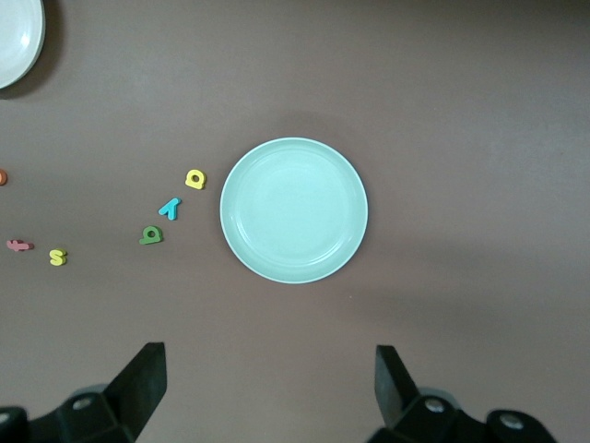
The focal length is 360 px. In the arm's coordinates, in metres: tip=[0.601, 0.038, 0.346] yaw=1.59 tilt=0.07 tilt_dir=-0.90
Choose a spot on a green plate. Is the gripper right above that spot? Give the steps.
Green plate: at (292, 209)
Going straight down, the gripper lands at: (301, 226)
Offset right in the image ≈ -0.012 m
Offset up in the image ≈ 0.025 m
Image right, in the arm's axes = (cos(yaw), sin(yaw)) = (cos(1.59), sin(1.59)) = (-0.019, 1.000)
Image up, in the arm's axes = (-sin(yaw), cos(yaw)) = (-1.000, -0.019)
Move = offset right · image right + offset up · image up = -0.012 · (-0.019, 1.000) + 0.025 · (-1.000, -0.019) = (-0.025, -0.012) m
Target = tip + move = (0.601, 0.038) + (-0.025, -0.012) = (0.576, 0.026) m
Distance to move = √((-0.025)² + (-0.012)²) = 0.028 m
Lined up (within 0.02 m)? 0.028 ≥ 0.02, so no
